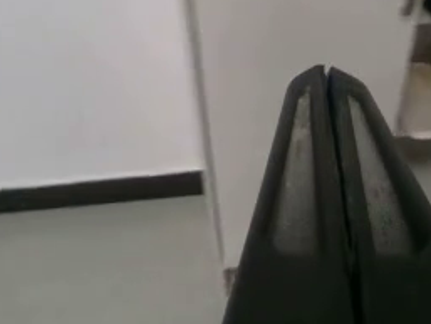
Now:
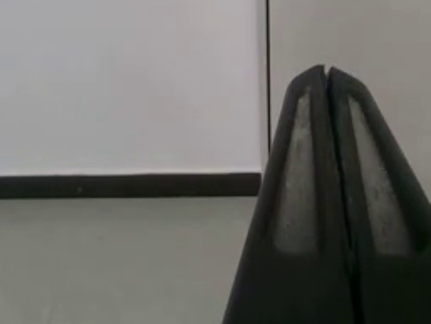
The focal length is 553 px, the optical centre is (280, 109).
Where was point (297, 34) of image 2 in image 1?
[221, 25]
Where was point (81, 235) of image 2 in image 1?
[28, 249]
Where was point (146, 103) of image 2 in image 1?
[85, 109]
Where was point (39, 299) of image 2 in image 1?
out of view
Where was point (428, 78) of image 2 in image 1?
[352, 60]
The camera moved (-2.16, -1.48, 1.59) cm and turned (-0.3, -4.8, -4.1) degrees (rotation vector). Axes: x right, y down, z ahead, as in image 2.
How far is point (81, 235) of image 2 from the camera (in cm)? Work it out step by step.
Same point in image 1: (28, 249)
Lens distortion: small
Corrected for the turn = (28, 249) rotated by (0.3, 4.8, 4.1) degrees = (73, 225)
Shift in y = 225 - 235 = -10 px
Pixels from centre = 225 - 109 = 116 px
Depth = (focal length · move down - pixels from centre · move ahead) / shift = (553 · (-1.48) - 116 · 1.59) / (-10) = (-818.44 - 184.44) / (-10) = -1002.88 / (-10) = 100.3 cm
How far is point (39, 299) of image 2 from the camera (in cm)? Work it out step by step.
Same point in image 1: out of view, so can't triangulate
Estimated depth ≈ 92.9 cm
